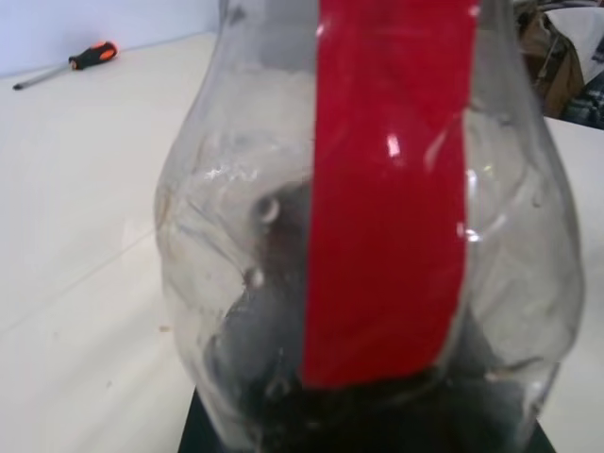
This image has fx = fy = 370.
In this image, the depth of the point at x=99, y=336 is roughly 216 mm.
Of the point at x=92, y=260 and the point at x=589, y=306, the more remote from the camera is the point at x=92, y=260.
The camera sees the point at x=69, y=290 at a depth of 239 mm.
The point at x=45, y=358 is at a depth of 203 mm.
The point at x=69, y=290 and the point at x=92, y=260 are 28 mm apart.
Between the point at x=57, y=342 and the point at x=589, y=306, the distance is 313 mm.
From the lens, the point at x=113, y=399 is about 189 mm away.
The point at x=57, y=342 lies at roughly 211 mm from the camera.
